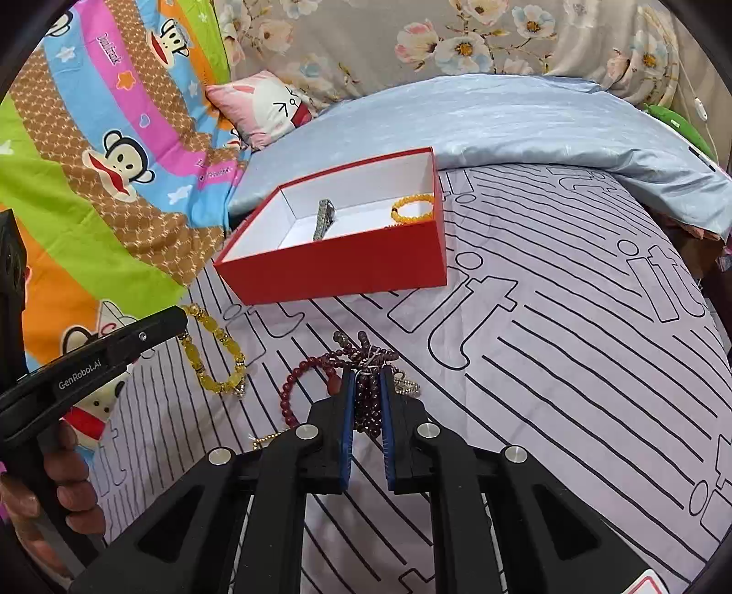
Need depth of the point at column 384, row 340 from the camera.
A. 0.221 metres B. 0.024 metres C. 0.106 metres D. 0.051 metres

A. 0.221 metres

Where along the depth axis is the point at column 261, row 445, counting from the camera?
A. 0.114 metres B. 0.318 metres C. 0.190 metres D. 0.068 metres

C. 0.190 metres

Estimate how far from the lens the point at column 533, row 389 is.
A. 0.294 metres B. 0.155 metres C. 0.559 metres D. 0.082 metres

B. 0.155 metres

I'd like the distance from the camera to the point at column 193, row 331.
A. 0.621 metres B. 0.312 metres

B. 0.312 metres

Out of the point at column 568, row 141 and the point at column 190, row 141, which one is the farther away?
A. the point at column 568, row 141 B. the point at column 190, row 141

B. the point at column 190, row 141

